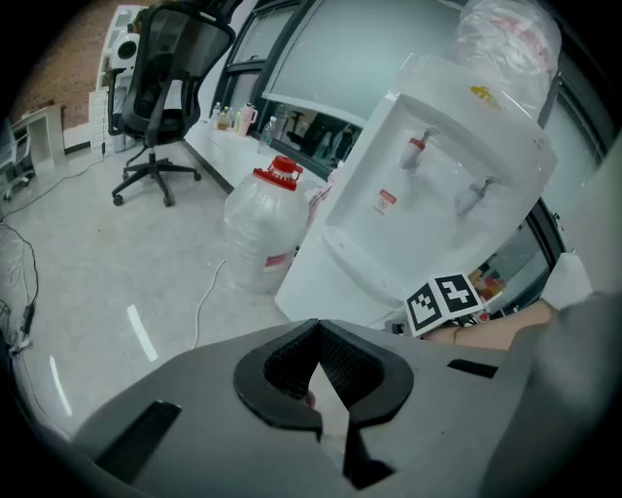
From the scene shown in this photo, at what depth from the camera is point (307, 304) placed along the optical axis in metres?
0.452

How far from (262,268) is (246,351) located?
0.461 metres

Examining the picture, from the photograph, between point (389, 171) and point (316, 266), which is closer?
point (389, 171)

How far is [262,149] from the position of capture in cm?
75.0

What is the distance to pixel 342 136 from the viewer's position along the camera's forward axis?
32.28 inches

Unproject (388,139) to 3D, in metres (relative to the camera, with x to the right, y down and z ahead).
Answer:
(0.127, -0.187, 0.204)

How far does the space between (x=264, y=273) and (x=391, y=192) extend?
0.470 m

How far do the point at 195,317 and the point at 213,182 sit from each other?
1.098 meters

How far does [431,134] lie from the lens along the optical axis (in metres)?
0.143

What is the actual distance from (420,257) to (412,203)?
0.328ft

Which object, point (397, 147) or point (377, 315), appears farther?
point (377, 315)

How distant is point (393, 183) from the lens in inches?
9.23

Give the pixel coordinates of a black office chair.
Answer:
[160,69]

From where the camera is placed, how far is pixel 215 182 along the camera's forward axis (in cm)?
104.9

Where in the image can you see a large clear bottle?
[261,229]

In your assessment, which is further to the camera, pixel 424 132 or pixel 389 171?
pixel 389 171

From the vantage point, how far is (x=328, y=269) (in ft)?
1.150

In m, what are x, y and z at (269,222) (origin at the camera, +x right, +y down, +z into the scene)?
(-0.119, -0.069, 0.378)

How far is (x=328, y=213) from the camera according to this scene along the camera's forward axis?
0.304 metres
